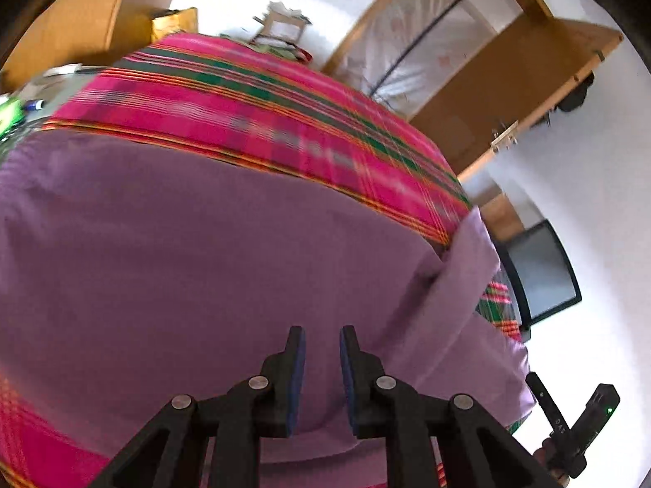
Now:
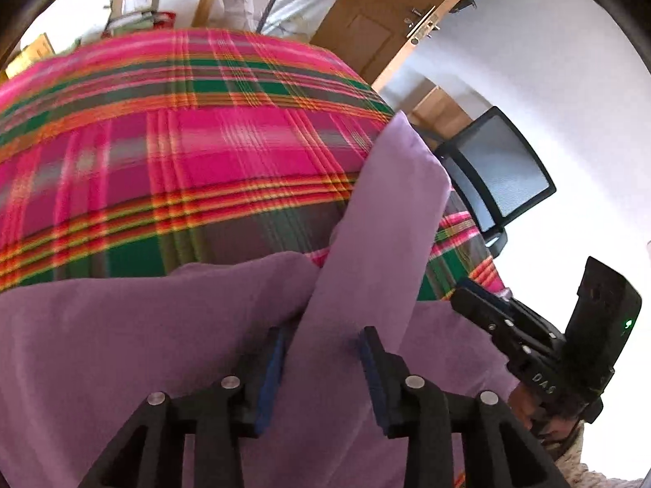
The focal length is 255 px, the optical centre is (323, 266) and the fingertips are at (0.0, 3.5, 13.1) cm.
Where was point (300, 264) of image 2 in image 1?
[434, 259]
